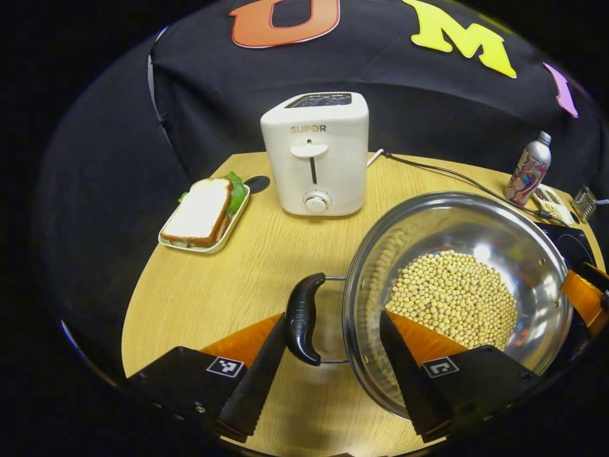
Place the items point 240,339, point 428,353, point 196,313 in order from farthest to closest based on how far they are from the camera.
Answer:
1. point 196,313
2. point 240,339
3. point 428,353

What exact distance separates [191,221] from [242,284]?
0.130 metres

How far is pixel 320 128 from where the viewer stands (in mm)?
180

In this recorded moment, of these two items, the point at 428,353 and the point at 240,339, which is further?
the point at 240,339

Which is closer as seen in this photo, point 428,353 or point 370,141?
point 428,353

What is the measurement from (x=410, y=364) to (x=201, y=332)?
0.222 meters

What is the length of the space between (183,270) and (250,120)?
45.4 cm

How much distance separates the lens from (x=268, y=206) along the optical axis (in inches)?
12.56

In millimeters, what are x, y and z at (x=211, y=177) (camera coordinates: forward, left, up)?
(428, 222, 133)

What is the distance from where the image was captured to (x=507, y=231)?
6.03 inches

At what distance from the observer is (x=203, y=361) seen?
0.228ft

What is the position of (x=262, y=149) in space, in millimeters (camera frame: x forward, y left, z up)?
(541, 130, 257)

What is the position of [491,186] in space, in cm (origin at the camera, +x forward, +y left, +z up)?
(28.6, -39.0, 10.8)

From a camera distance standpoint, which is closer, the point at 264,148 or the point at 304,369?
the point at 304,369

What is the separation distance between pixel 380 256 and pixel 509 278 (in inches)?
7.64

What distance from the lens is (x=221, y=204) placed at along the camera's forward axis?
10.97 inches

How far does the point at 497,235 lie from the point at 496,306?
10.3cm

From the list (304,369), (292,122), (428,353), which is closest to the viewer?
(428,353)

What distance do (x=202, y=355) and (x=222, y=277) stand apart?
0.171 metres

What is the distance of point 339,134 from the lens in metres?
0.183

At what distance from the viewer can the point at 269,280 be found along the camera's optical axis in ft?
0.749

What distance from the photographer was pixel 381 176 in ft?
1.125

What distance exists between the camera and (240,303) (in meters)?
0.212
